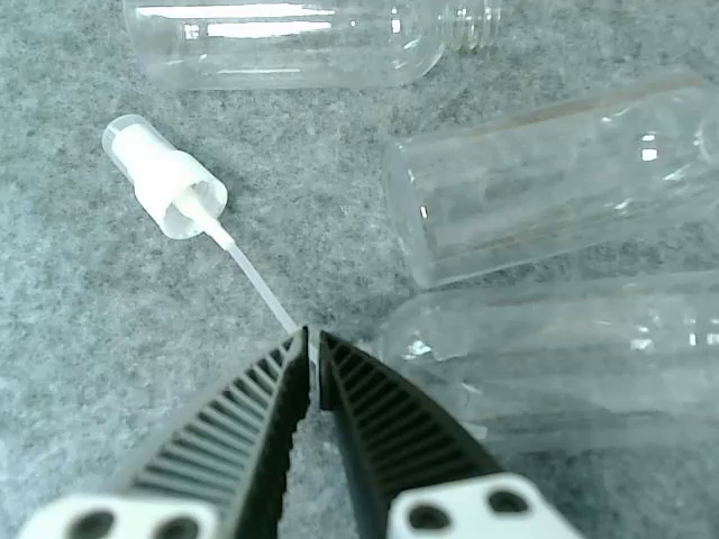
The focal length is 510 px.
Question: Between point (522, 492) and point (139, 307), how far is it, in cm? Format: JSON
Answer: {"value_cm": 12.7}

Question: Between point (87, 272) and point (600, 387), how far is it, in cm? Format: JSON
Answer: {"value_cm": 15.9}

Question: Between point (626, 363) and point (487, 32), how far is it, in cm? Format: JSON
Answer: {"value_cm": 11.4}

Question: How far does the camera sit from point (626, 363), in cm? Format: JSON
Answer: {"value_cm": 14.0}

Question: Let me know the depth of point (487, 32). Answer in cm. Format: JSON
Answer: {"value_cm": 17.0}

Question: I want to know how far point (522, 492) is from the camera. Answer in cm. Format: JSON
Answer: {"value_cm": 7.4}

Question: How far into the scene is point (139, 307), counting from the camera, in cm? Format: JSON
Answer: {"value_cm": 15.9}

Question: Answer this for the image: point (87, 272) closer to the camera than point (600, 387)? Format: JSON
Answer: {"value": false}

